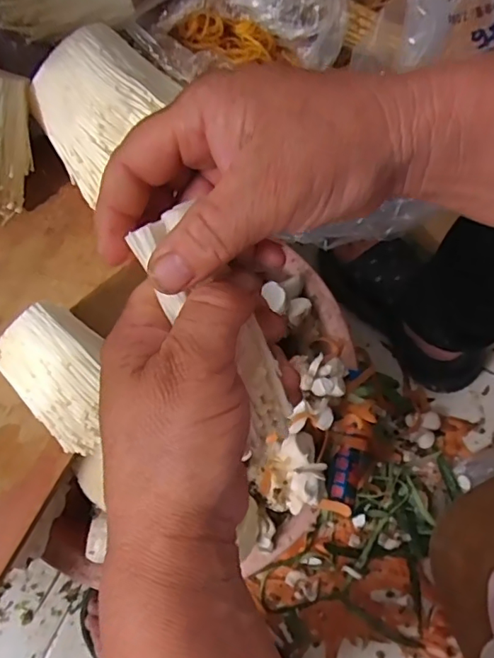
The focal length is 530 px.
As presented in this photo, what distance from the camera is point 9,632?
2.054 ft

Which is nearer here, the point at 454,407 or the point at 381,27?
the point at 381,27

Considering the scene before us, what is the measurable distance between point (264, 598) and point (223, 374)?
21.20 inches

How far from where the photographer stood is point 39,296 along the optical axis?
0.438 meters

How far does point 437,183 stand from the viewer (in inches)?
8.45

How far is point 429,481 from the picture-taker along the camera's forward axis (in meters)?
0.662

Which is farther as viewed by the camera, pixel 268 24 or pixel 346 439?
pixel 346 439

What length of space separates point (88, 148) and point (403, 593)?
0.603 metres

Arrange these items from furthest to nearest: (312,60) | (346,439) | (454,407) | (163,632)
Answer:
(454,407) > (346,439) > (312,60) > (163,632)

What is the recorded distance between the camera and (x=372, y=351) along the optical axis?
715 millimetres

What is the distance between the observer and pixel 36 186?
0.453 meters

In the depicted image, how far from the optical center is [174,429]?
0.613 ft

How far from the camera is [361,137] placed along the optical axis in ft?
0.623

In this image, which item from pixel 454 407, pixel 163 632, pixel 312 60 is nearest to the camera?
pixel 163 632

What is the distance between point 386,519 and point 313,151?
1.863 feet

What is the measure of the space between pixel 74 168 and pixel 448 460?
54.8 cm

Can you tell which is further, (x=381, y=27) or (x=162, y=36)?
(x=381, y=27)

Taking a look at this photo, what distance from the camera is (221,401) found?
0.628 feet

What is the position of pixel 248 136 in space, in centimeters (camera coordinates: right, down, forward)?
(0.1, -7.0, 19.3)

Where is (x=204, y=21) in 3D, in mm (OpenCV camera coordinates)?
(-36, -259, 445)

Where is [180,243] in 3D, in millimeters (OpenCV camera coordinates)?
(-25, -33, 200)

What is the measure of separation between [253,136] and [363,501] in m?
0.558

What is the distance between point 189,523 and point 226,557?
0.026m
